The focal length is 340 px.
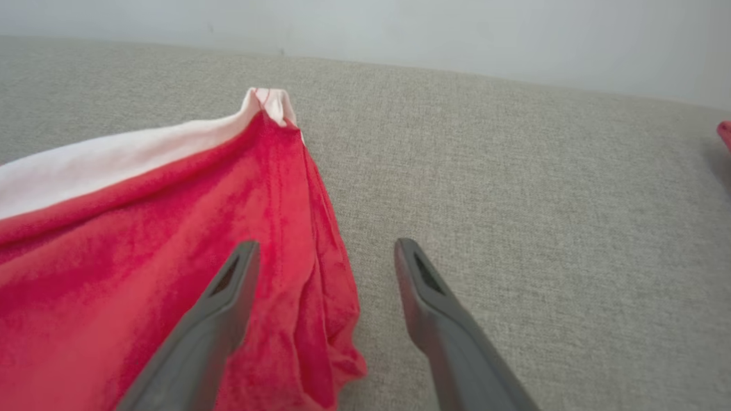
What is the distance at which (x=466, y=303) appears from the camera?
13.7cm

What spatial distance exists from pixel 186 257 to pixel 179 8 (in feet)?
1.330

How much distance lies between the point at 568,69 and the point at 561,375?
0.381m

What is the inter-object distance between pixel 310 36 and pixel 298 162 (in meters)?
0.302

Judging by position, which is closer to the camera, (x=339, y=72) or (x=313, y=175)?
(x=313, y=175)

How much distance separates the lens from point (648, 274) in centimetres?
15.1

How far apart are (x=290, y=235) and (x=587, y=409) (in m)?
0.127

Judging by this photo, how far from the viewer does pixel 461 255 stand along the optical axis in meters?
0.152

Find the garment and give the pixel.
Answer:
(103, 241)

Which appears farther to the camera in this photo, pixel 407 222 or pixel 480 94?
pixel 480 94

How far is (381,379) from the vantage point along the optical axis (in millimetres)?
117

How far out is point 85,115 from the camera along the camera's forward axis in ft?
0.699

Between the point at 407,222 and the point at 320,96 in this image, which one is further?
the point at 320,96

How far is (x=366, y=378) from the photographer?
11.7 centimetres

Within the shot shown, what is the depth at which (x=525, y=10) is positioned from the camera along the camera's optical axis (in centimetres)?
36.6

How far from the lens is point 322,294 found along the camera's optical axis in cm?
12.7

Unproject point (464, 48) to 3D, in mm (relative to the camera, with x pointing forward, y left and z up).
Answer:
(401, -108, 172)

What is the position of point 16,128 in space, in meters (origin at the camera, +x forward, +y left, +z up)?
(0.203, 0.228, 0.052)
